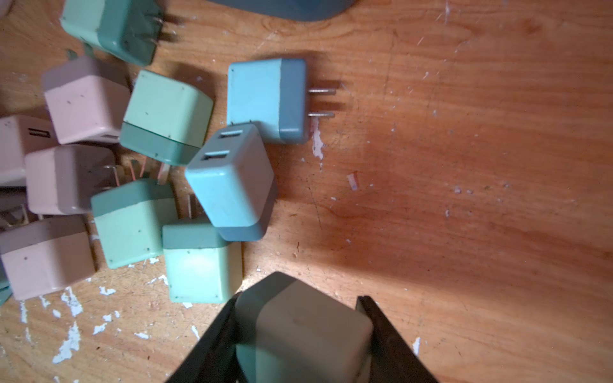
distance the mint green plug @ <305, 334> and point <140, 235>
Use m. About 0.121 m apart.
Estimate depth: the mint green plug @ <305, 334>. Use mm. 64 mm from the camera.
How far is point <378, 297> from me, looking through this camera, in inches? Roughly 5.5 in.
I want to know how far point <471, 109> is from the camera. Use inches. 5.1 in or so.
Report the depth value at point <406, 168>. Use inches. Depth: 5.3 in.
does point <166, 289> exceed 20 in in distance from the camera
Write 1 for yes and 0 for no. 0
